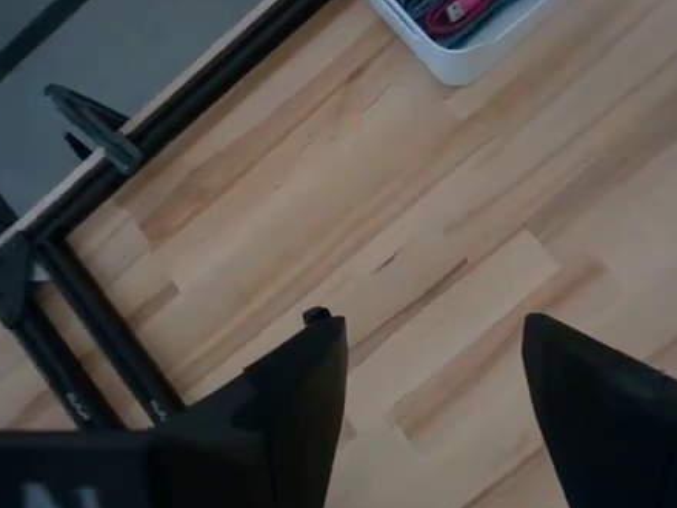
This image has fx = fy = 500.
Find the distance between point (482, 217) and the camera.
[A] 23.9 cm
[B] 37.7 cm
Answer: [B] 37.7 cm
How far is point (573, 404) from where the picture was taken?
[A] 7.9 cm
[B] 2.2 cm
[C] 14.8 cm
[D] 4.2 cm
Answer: [A] 7.9 cm
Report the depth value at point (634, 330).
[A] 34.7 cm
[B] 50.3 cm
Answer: [A] 34.7 cm
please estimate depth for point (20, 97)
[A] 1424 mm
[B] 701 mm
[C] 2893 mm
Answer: [A] 1424 mm
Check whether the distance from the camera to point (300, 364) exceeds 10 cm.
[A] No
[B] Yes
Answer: [A] No
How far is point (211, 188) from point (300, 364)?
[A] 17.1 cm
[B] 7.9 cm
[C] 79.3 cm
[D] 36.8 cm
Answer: [D] 36.8 cm
